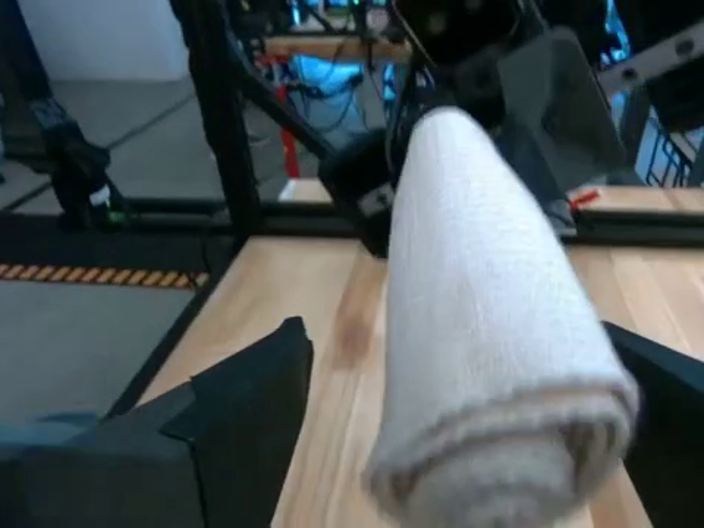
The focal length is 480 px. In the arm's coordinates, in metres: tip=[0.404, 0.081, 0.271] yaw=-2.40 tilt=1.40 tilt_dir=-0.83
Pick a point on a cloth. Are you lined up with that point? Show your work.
Cloth: at (514, 396)
Where the gripper would land if lowered straight down: (467, 340)
Offset right in the image ≈ 0.003 m
Offset up in the image ≈ -0.037 m
Image right, in the arm's axes = (cos(yaw), sin(yaw)) = (cos(-2.40), sin(-2.40)) = (-0.737, -0.675)
Image up, in the arm's axes = (-sin(yaw), cos(yaw)) = (0.675, -0.737)
Move = offset right × image right + offset up × image up = 0.003 × (-0.737, -0.675) + (-0.037) × (0.675, -0.737) = (-0.027, 0.025) m
Target = tip + move = (0.404, 0.081) + (-0.027, 0.025) = (0.377, 0.106) m
Length of the move = √((-0.027)² + 0.025²) = 0.037 m
Lined up (within 0.02 m)? 0.037 ≥ 0.02, so no
